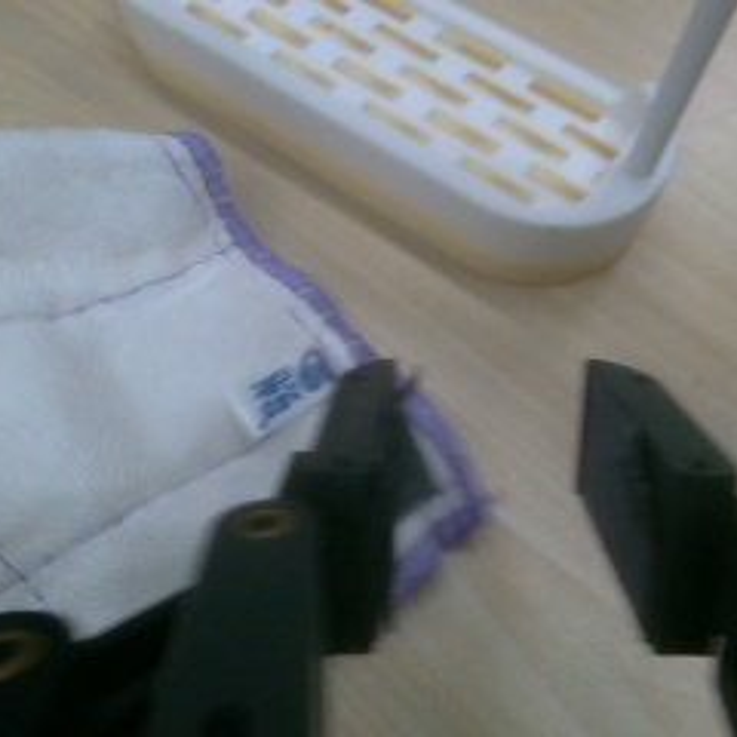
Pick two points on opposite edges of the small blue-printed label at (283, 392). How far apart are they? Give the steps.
True size: about 2.0 cm
Edge pixels: (252, 411), (326, 367)
Apparent size = sqrt((326 - 252)^2 + (411 - 367)^2) = 86 px
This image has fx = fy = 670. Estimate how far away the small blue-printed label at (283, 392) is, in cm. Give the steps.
Depth = focal length * true size / apparent size = 670 * 2.0 / 86 = 15.6 cm
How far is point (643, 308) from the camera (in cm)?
17.3
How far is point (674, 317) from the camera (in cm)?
17.3
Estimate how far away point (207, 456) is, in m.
0.147
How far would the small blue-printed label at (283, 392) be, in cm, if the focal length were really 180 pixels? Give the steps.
Depth = focal length * true size / apparent size = 180 * 2.0 / 86 = 4.2 cm
